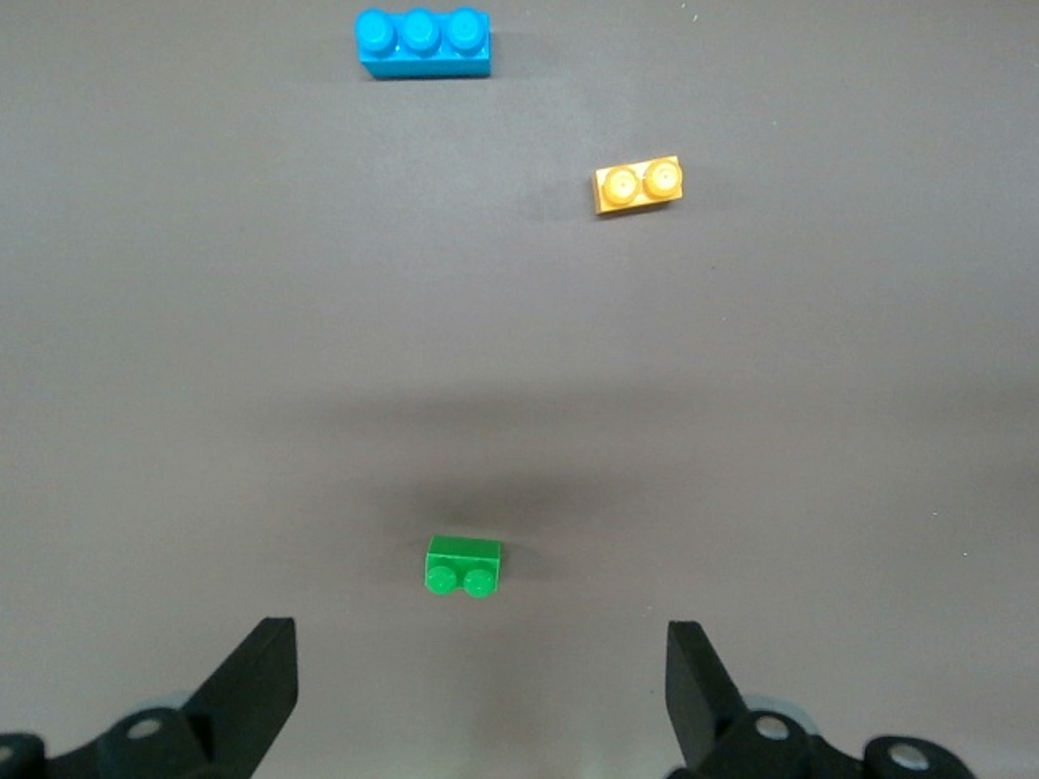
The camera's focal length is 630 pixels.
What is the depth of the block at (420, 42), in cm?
44.5
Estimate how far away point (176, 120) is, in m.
0.485
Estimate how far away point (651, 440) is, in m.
0.552
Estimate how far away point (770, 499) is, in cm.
56.7
